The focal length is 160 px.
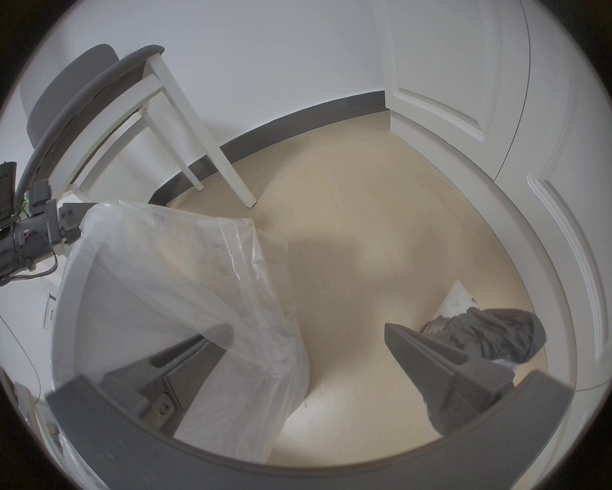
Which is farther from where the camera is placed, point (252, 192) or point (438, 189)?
point (252, 192)

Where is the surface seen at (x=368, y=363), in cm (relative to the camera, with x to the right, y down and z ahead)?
(8.8, 16.5, 19.4)

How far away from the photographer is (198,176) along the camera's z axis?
2.138 feet

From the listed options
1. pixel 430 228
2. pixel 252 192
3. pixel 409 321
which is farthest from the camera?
pixel 252 192

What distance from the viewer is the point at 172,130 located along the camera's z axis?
463 mm

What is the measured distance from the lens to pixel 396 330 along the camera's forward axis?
0.079 m

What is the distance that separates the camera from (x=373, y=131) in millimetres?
483

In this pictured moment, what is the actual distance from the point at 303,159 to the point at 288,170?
67 mm

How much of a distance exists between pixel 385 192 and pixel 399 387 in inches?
14.11

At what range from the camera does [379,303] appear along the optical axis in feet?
0.763

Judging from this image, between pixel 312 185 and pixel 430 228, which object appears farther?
pixel 312 185

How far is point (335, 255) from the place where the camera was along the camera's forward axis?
29.6 centimetres

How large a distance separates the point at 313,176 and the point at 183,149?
1.956 feet

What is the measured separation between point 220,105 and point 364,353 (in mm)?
821

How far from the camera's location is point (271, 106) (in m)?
0.502

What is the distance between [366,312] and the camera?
0.232 metres

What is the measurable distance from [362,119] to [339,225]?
55.1cm

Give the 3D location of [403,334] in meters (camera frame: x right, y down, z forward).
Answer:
(0.052, 0.047, 0.073)

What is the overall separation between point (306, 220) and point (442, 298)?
293 mm

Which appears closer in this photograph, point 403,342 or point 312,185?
point 403,342

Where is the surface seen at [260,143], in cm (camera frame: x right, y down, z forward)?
(-18.9, -42.9, 61.0)

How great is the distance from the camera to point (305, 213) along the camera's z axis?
36.9 cm

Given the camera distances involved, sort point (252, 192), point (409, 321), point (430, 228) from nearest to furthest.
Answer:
1. point (409, 321)
2. point (430, 228)
3. point (252, 192)
